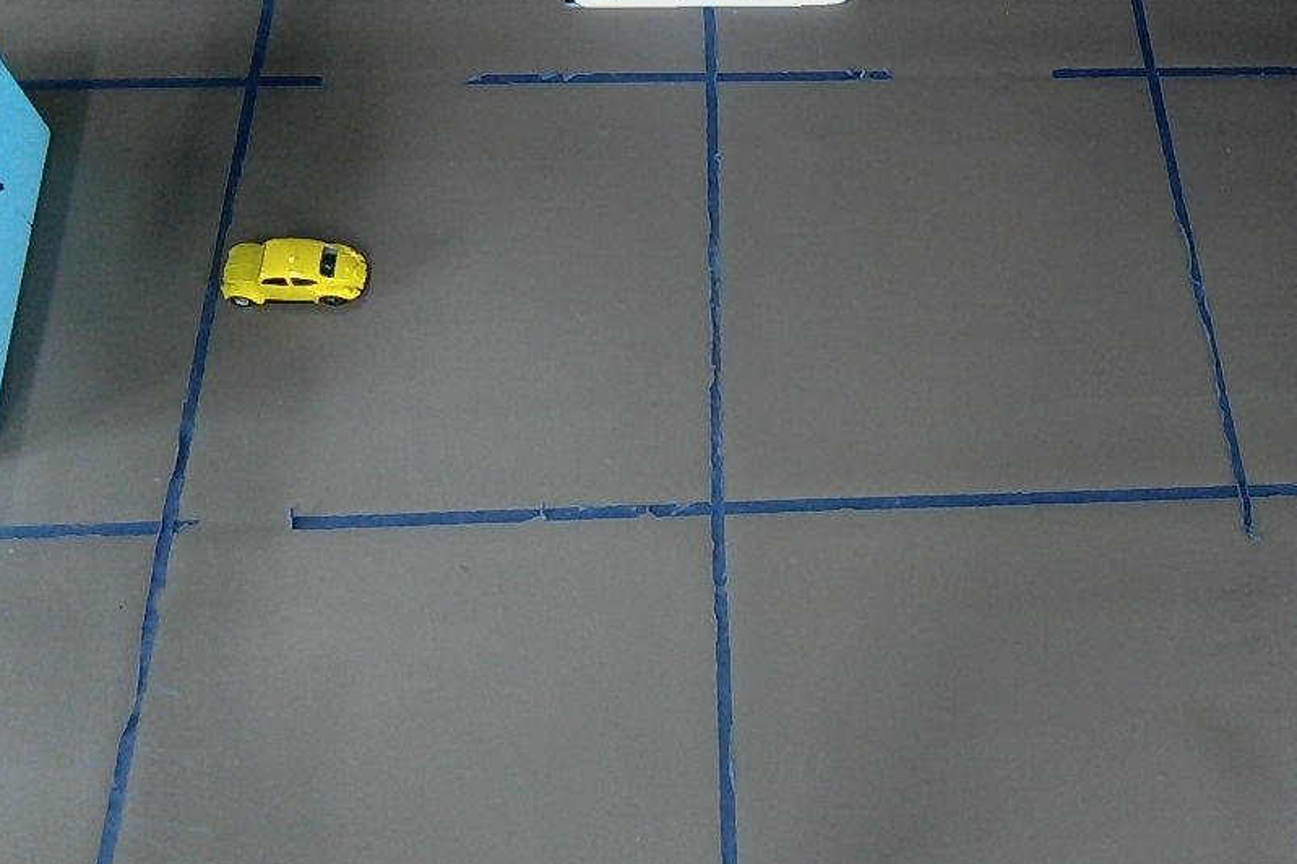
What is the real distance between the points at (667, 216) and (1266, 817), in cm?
62.6
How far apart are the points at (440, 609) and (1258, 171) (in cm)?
76.0
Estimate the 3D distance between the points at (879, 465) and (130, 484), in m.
0.549
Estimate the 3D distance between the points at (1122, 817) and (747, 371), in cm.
41.4
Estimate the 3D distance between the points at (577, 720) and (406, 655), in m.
0.127
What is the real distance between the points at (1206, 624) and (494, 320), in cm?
58.4
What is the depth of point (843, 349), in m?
0.886
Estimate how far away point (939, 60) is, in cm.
101.6
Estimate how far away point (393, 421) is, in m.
0.851
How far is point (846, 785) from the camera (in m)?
0.756
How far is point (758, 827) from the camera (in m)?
0.746
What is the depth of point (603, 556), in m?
0.814
